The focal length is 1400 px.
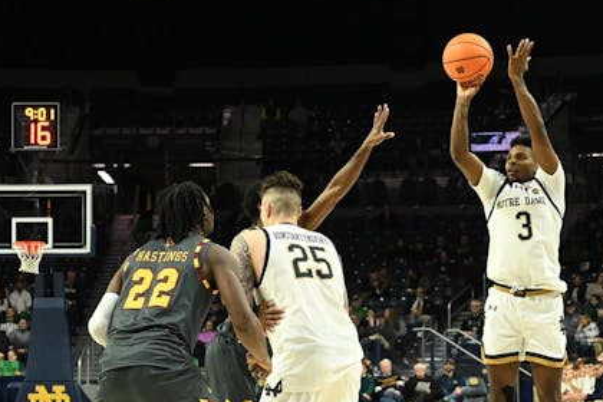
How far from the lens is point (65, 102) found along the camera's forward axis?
36618mm

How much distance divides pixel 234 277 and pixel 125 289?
56 cm

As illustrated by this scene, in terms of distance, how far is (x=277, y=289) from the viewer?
6.83 meters

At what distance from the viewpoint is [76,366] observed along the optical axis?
83.6 ft

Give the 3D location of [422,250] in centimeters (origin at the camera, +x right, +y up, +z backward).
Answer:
(274, -113, -3182)

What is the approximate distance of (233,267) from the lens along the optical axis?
241 inches

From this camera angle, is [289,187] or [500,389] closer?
[289,187]

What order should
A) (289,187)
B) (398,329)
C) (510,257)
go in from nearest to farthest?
(289,187) → (510,257) → (398,329)

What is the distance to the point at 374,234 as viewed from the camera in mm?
33264

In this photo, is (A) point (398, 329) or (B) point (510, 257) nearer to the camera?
(B) point (510, 257)

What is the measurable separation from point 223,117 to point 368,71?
4.06 m

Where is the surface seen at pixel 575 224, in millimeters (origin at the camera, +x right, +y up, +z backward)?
(6316, -558, -32594)

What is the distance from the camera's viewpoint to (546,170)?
8.26 meters

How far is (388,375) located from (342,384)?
16.8 metres

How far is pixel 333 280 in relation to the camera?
6.95 metres

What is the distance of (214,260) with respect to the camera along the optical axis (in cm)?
611

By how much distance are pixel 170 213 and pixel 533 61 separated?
29.8 meters

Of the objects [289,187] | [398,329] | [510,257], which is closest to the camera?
[289,187]

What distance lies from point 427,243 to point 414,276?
187 cm

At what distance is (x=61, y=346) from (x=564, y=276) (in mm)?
13053

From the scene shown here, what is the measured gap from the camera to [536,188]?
8356 mm

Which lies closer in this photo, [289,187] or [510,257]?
[289,187]

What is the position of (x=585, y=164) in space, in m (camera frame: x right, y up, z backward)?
(6.69, 0.85, -33.43)
